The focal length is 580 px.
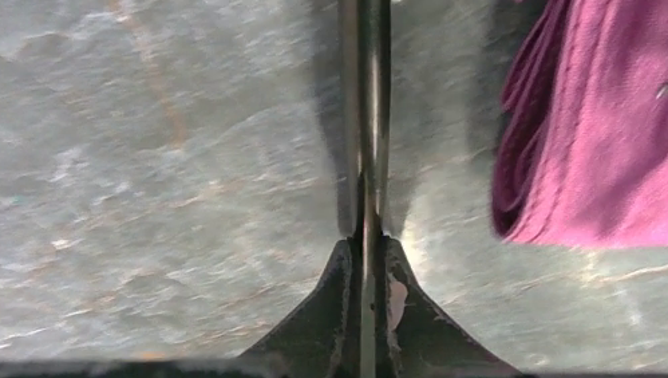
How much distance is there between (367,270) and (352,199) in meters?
0.02

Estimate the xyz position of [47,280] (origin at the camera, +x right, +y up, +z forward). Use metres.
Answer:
(-0.088, -0.028, 0.184)

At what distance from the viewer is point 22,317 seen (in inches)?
7.99

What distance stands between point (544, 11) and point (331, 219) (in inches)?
2.98

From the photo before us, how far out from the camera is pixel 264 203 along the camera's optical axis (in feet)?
0.48

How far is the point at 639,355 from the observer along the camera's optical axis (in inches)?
7.07

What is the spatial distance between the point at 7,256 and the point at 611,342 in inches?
7.28

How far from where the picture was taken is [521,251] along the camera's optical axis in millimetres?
149

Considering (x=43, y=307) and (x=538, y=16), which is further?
(x=43, y=307)

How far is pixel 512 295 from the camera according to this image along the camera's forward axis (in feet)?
0.54

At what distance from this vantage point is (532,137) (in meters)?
0.11

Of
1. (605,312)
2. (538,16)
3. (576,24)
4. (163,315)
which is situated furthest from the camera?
(163,315)

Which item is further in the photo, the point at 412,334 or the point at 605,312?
the point at 605,312

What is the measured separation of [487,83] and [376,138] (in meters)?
0.03

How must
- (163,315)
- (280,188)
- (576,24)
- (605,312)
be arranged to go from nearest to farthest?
(576,24) < (280,188) < (605,312) < (163,315)

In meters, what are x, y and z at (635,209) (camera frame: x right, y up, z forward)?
(0.059, -0.004, 0.109)

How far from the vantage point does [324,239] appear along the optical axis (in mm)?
155

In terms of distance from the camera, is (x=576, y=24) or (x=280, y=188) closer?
(x=576, y=24)

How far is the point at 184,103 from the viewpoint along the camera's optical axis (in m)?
0.13

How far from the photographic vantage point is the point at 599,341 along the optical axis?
176 mm

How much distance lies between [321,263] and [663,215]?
0.09 m

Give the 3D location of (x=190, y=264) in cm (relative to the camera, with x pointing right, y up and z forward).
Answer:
(-4.1, -2.2, 17.0)

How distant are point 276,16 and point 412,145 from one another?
4.1 centimetres
